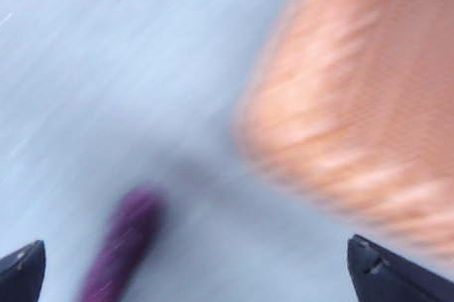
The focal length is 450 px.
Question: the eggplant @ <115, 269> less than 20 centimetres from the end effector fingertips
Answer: no

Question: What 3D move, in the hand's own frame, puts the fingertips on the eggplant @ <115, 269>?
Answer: left 7.2 centimetres, down 15.3 centimetres, forward 21.7 centimetres

